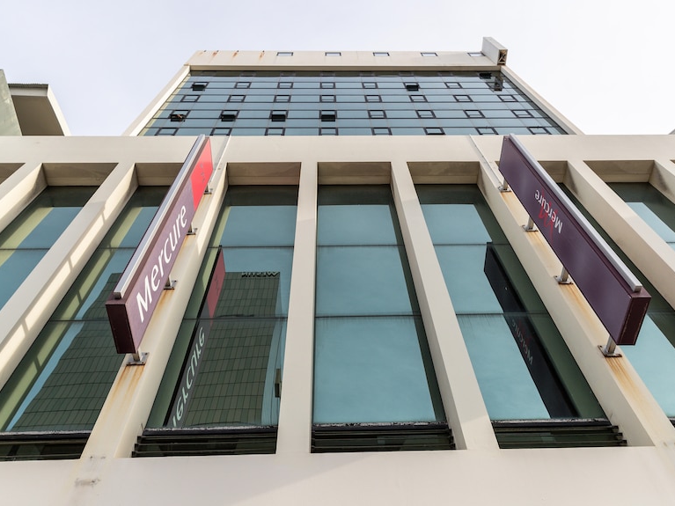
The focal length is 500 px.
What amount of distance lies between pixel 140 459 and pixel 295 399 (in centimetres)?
178

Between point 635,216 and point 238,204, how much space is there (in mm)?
8157

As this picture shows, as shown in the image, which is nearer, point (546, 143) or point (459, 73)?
point (546, 143)

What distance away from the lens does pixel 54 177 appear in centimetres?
1138

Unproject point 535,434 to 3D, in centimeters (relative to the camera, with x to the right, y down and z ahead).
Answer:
(251, 230, 623)

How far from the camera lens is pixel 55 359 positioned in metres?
7.34

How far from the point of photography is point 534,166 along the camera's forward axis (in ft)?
29.2

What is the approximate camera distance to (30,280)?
25.7ft

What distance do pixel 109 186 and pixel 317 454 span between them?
7781 millimetres

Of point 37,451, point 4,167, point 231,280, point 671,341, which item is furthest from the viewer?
point 4,167

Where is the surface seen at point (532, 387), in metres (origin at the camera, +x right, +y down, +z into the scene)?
(2.72, 1.87, 6.85)

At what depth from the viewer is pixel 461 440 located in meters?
5.63

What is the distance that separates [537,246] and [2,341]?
8.28 metres

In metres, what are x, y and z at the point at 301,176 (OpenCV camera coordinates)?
(-0.79, -1.69, 10.96)

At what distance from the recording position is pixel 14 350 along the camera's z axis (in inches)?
275

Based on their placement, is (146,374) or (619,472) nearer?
(619,472)

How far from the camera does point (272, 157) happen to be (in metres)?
11.5

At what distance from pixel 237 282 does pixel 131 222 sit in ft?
10.5

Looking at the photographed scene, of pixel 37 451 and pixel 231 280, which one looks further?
pixel 231 280

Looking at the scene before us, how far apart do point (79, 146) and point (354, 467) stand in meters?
10.2

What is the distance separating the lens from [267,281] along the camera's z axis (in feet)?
29.5

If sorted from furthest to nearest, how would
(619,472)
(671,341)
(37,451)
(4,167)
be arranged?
(4,167), (671,341), (37,451), (619,472)

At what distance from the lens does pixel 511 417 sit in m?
6.46
